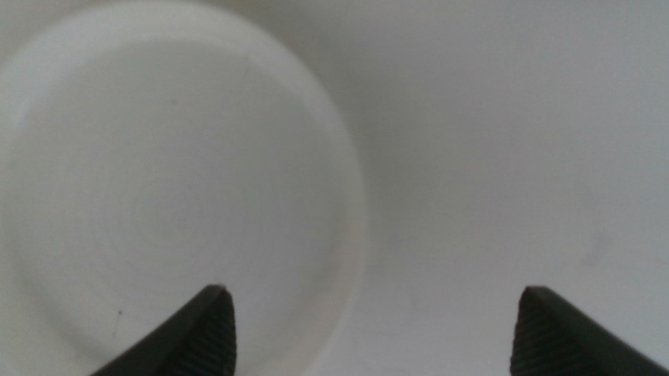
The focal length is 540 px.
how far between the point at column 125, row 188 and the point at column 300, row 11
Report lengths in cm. 11 cm
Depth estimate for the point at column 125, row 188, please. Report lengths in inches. 10 in
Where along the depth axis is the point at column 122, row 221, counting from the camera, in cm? 25 cm
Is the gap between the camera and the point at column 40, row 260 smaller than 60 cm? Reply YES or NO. YES
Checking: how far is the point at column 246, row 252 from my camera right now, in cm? 24 cm
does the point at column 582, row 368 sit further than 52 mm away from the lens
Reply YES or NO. YES
